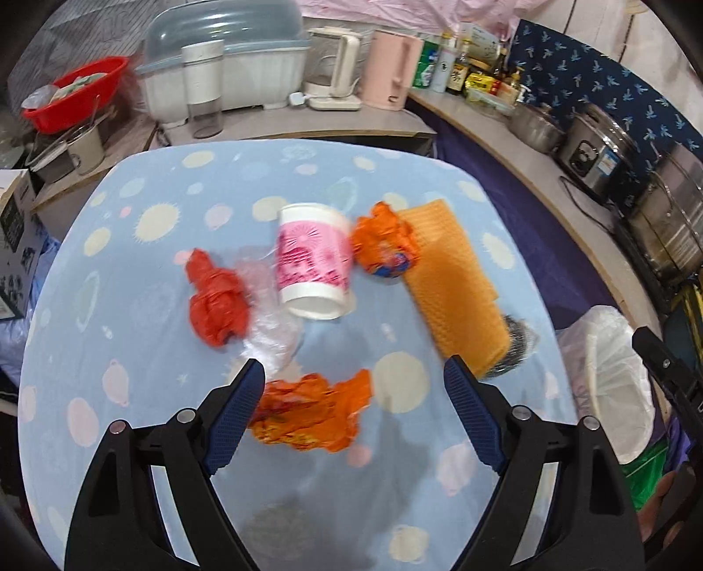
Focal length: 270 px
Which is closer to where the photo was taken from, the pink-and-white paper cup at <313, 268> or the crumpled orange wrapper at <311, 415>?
The crumpled orange wrapper
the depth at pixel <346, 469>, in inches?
6.6 inches
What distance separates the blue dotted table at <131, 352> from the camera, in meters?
0.173 meters
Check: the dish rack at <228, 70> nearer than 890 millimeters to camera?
Yep
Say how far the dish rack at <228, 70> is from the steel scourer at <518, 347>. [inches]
26.1 inches
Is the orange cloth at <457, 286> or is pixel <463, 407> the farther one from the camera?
The orange cloth at <457, 286>
